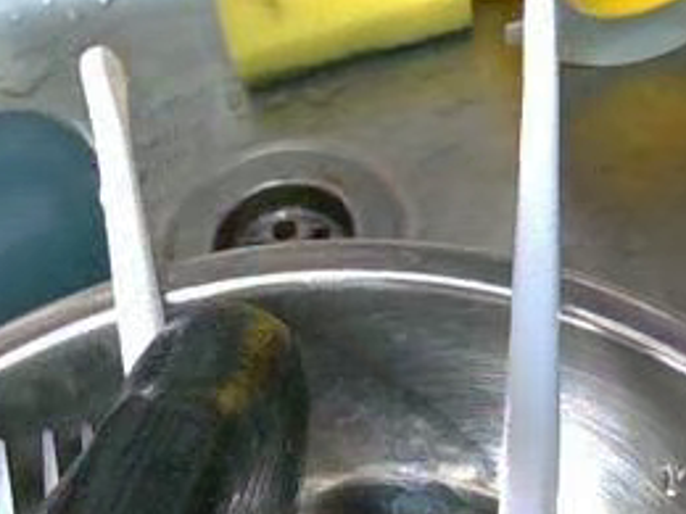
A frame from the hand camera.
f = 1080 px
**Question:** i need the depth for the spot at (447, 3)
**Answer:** Looking through the camera, the spot at (447, 3) is about 0.398 meters away.

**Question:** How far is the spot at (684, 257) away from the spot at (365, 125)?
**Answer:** The vector from the spot at (684, 257) to the spot at (365, 125) has a length of 0.128 meters.

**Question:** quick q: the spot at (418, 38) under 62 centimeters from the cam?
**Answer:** yes

